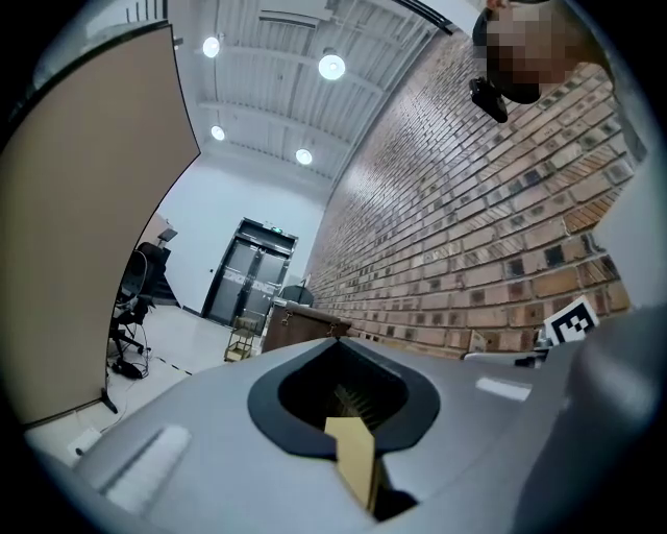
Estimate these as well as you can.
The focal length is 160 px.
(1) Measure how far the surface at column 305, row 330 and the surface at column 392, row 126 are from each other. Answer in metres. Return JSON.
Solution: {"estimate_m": 2.39}
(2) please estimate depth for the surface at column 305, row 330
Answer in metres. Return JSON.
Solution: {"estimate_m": 0.71}
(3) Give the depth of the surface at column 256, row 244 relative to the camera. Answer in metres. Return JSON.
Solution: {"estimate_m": 4.07}
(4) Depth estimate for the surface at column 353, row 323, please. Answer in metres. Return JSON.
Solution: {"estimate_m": 0.97}
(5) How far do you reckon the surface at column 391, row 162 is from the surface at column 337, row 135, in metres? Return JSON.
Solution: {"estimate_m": 3.58}
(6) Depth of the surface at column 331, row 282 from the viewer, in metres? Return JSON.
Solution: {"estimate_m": 1.71}
